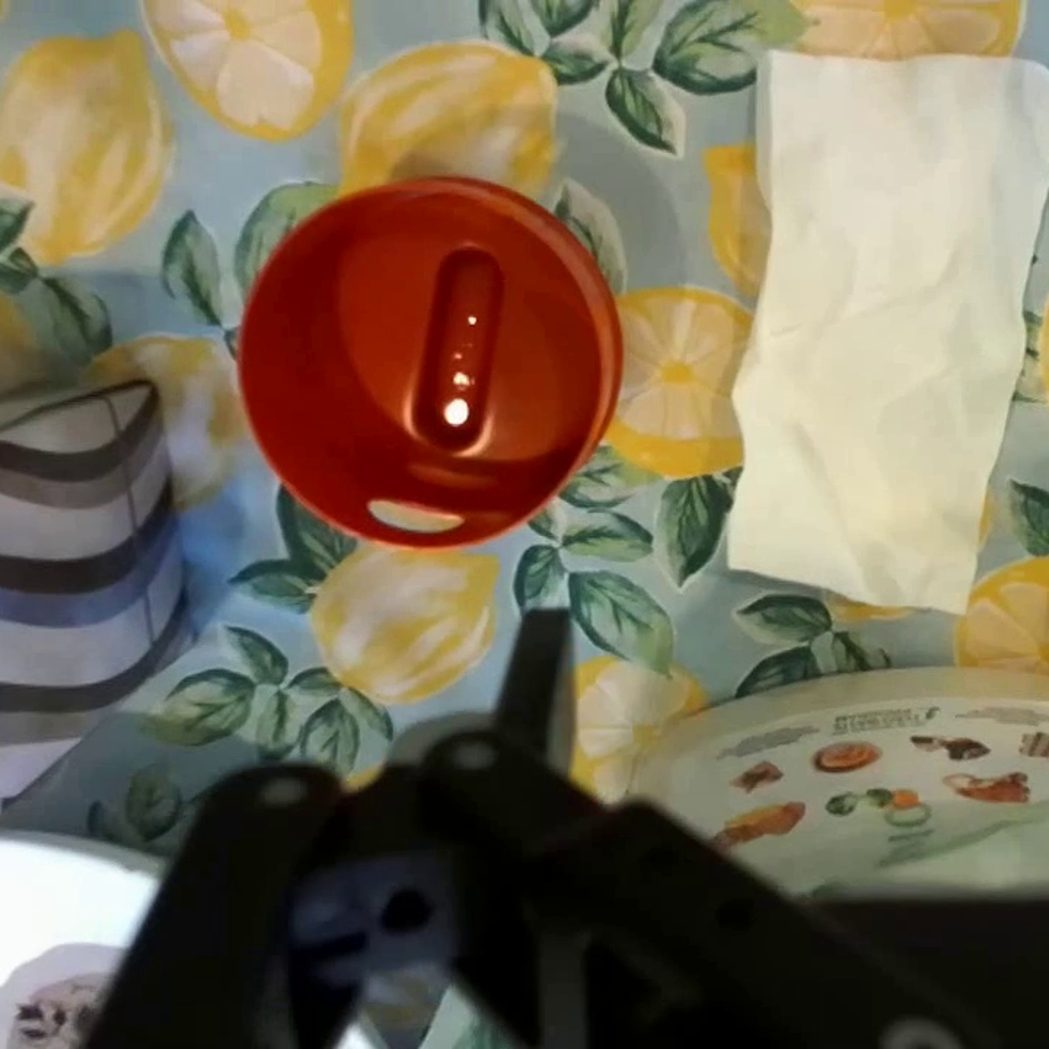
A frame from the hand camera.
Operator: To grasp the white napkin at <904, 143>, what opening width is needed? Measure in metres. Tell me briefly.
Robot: Maybe 0.096 m.
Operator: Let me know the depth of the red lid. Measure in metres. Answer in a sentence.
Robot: The camera is 0.395 m from the red lid.
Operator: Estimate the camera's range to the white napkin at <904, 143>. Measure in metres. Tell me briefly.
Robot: Depth: 0.361 m.
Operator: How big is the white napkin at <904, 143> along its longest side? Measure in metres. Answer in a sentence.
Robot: It's 0.191 m long.
